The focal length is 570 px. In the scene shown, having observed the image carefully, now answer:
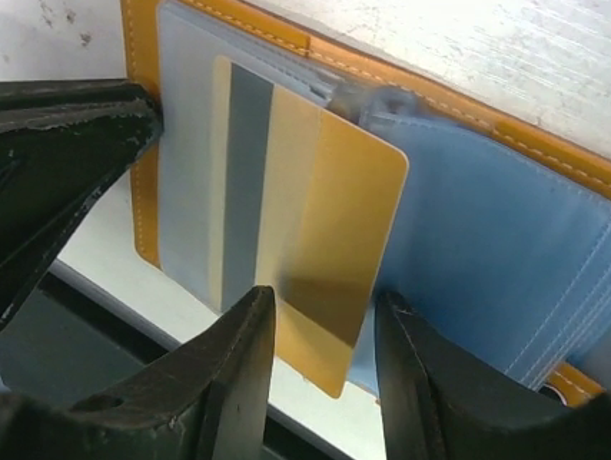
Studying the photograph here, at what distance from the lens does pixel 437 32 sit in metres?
0.111

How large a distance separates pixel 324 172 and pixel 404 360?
0.165 feet

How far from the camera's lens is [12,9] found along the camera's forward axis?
18.1cm

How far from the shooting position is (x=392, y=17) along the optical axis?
0.376 feet

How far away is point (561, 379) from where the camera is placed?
0.126m

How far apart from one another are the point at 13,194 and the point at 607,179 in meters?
0.136

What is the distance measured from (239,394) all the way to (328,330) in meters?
0.062

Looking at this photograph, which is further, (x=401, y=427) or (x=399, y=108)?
(x=399, y=108)

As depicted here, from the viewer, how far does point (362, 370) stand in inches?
6.35

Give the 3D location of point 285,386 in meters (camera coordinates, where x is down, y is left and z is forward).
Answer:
(0.057, 0.007, 0.206)

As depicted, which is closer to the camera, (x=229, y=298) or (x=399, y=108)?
(x=399, y=108)

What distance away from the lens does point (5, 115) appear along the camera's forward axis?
134mm

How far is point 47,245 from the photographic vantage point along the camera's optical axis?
155 millimetres

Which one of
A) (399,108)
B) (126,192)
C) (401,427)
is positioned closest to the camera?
(401,427)

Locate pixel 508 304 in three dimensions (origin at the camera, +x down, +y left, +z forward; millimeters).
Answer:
(16, -45, 122)

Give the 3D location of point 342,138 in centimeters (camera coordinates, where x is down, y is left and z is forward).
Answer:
(-2.0, -0.8, 12.1)

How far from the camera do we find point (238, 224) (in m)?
0.158

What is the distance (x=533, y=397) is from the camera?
75 mm

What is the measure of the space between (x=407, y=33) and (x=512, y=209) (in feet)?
0.138

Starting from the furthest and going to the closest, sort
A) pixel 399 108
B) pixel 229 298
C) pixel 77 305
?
pixel 77 305 > pixel 229 298 > pixel 399 108

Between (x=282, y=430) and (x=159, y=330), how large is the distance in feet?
0.218

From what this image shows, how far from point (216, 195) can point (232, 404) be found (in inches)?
3.25

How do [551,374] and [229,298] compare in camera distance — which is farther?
[229,298]
